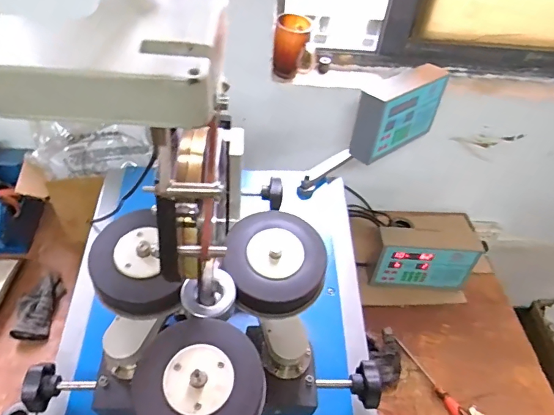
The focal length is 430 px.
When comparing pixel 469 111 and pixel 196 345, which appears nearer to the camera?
pixel 196 345

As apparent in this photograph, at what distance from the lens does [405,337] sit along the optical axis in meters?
0.96

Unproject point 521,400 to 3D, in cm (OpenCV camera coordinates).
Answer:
(49.4, 38.9, 87.3)

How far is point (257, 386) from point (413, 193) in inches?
34.38

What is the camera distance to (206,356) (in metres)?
0.46

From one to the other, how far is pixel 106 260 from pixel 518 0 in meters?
0.99

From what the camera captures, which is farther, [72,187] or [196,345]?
[72,187]

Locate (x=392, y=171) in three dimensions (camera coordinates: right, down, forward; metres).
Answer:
(0.315, -0.098, 1.181)

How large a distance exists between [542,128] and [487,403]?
0.66m

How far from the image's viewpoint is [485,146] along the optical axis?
3.578 ft

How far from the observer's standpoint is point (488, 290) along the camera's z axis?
1061mm

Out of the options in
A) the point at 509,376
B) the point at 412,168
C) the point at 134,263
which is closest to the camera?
the point at 134,263

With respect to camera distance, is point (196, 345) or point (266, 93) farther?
point (266, 93)

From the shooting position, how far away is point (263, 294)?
0.51 meters

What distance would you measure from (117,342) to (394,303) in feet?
2.17

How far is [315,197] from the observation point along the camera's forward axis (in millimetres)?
899

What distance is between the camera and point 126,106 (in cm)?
21.4

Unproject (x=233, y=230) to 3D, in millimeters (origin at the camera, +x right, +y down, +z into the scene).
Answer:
(-57, 31, 566)

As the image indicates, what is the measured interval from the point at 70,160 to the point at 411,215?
855mm

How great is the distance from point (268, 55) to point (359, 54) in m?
0.25

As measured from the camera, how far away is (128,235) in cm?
54.1

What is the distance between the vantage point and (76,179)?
0.94 meters

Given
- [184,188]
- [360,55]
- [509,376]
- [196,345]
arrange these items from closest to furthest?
[184,188] < [196,345] < [509,376] < [360,55]
